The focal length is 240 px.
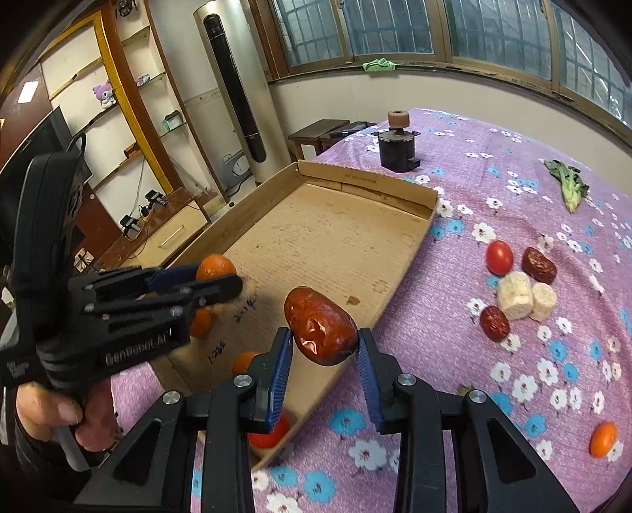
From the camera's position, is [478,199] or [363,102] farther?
[363,102]

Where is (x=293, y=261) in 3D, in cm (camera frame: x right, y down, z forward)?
(-3.0, -1.1, 24.8)

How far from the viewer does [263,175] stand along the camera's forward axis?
189.3 cm

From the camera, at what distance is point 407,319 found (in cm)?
19.0

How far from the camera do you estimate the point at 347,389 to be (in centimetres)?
16.4

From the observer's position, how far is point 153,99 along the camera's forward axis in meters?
1.13

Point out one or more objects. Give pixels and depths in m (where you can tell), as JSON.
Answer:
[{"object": "purple flowered cloth", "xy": [514, 395], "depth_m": 0.124}, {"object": "orange fruit", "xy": [603, 439]}, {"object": "red tomato", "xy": [274, 435]}, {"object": "large red date", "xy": [320, 326], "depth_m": 0.104}]

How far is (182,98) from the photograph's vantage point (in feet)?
4.18

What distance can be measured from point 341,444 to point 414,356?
0.09 m

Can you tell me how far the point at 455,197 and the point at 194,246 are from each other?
1.071 ft

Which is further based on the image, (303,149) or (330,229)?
(303,149)

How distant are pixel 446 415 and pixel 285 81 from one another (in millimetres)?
2097

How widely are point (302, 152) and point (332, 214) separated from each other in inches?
57.67

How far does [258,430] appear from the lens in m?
0.06

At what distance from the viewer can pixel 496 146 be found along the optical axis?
1.182 ft

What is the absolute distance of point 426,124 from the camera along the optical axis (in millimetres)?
462

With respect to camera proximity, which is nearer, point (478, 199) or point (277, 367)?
point (277, 367)

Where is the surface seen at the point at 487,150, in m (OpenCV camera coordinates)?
(0.323, -0.237, 0.351)
